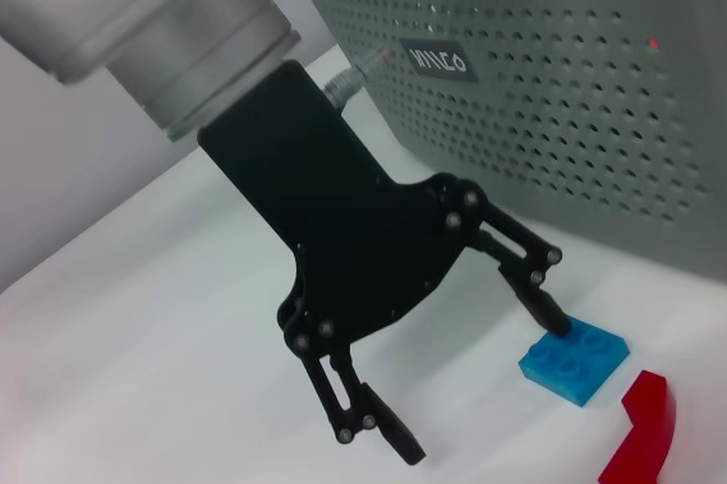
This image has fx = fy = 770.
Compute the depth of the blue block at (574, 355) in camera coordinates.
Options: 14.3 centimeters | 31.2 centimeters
31.2 centimeters
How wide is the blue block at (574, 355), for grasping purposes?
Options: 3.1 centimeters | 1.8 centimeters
3.1 centimeters
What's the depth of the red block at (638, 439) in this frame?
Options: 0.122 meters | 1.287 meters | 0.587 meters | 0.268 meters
0.268 meters
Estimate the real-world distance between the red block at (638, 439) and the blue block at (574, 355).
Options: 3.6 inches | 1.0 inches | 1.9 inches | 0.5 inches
1.9 inches
